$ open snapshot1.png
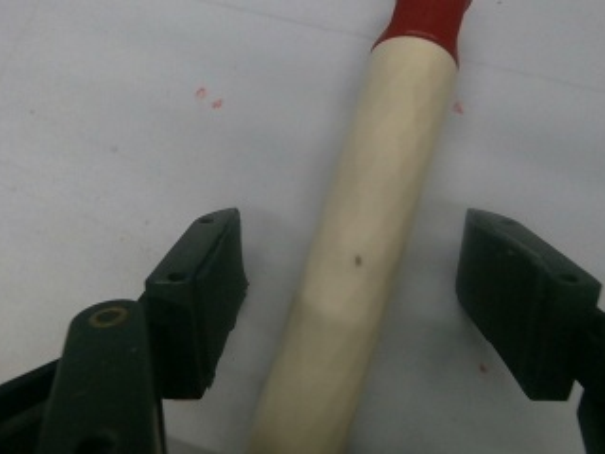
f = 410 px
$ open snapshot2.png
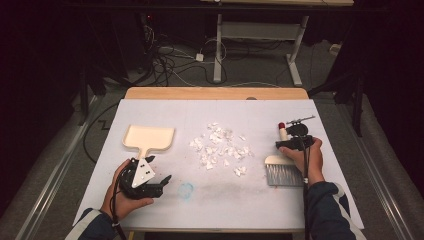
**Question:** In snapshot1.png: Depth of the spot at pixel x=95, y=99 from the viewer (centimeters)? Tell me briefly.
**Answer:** Its depth is about 12.4 cm.

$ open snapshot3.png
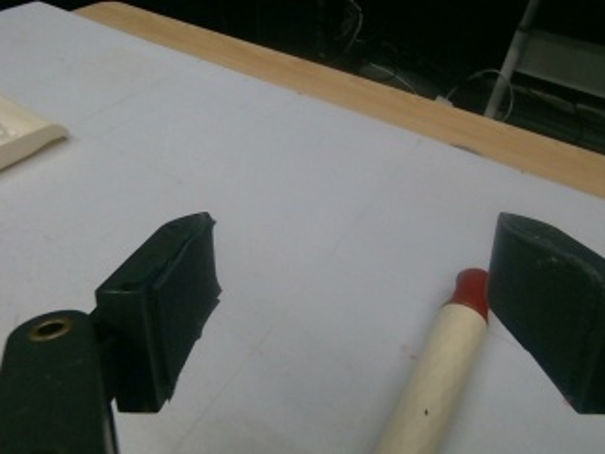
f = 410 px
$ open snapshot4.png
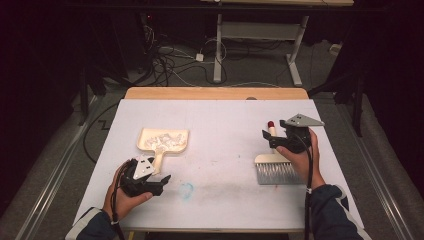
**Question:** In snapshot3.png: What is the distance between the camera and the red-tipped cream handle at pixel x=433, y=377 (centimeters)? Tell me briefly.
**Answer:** The red-tipped cream handle at pixel x=433, y=377 sits about 18.3 cm away.

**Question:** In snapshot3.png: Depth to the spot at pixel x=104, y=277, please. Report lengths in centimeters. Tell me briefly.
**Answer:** It's 22.8 cm away.

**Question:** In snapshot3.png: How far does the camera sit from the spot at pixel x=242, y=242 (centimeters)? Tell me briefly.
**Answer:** Somewhere near 24.7 cm.

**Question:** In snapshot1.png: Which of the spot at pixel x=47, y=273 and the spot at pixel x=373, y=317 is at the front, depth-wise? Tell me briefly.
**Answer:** Going with the spot at pixel x=373, y=317.

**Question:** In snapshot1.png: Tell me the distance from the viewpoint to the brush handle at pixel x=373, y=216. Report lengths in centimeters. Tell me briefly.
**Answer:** Around 9.5 cm.

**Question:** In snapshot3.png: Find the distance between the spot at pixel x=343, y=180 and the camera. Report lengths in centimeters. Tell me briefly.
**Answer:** Estimated at 28.9 cm.

